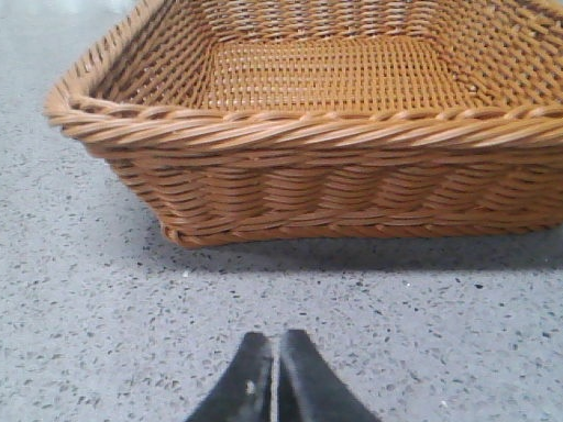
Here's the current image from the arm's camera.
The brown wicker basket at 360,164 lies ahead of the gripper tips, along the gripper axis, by 0.084 metres.
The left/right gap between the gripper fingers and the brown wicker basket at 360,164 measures 0.031 metres right.
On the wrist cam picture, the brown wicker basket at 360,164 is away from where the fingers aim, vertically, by 0.032 metres up.
